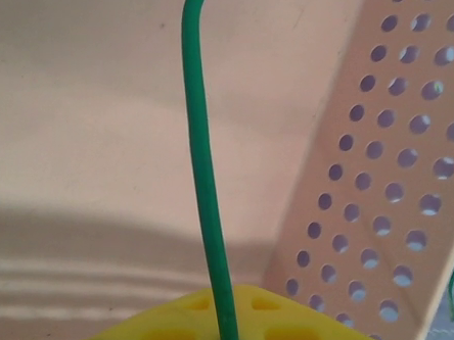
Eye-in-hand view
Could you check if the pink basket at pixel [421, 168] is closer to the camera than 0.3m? yep
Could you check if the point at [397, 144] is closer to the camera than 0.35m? yep
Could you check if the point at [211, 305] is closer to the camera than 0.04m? nope
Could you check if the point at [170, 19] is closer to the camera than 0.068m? nope
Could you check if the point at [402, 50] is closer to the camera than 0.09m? nope
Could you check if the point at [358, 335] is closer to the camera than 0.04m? nope
